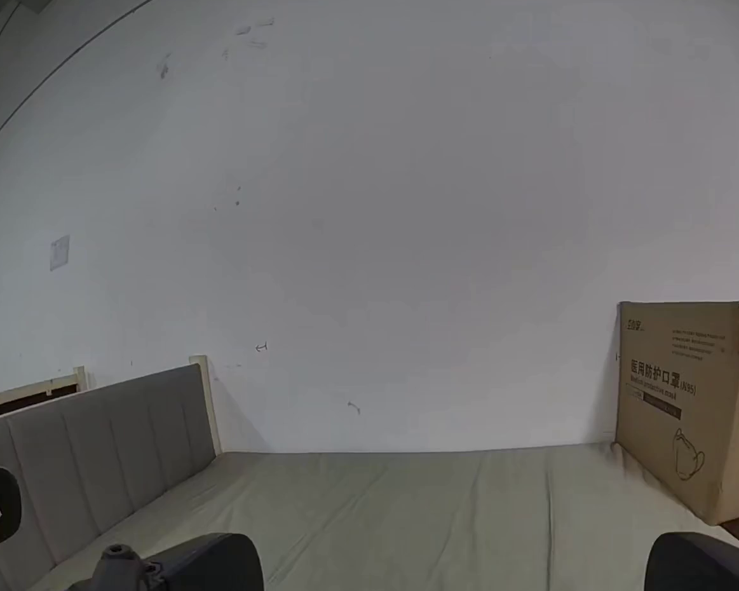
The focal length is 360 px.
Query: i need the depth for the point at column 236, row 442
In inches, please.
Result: ~50.6 inches
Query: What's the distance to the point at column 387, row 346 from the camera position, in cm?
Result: ~117.1 centimetres
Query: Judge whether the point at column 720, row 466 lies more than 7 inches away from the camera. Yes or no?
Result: yes
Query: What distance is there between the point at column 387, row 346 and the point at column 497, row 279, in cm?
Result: ~41.7 centimetres
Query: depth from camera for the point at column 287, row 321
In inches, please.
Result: ~49.3 inches
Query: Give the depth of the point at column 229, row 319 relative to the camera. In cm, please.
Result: ~130.7 centimetres
